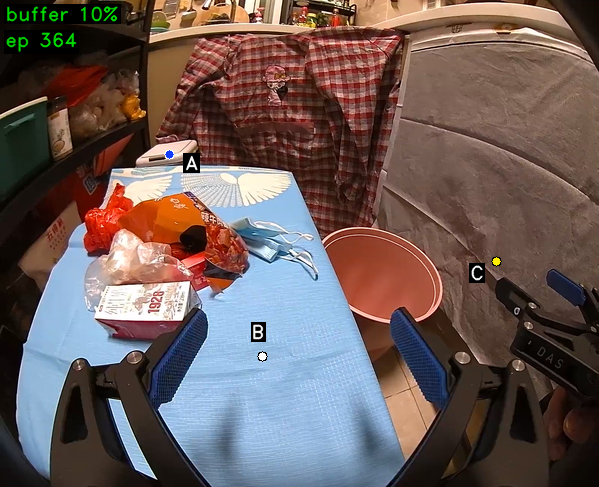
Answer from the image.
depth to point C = 26.4 cm
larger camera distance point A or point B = Point A
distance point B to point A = 70.5 cm
